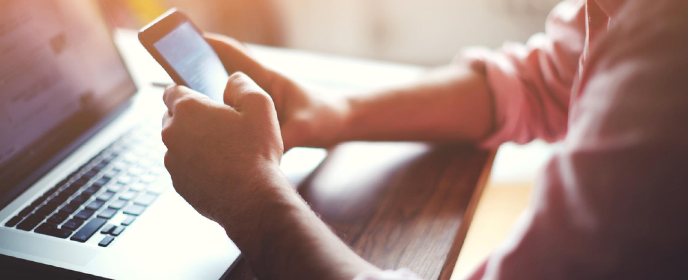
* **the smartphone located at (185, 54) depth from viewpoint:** 45.8 cm
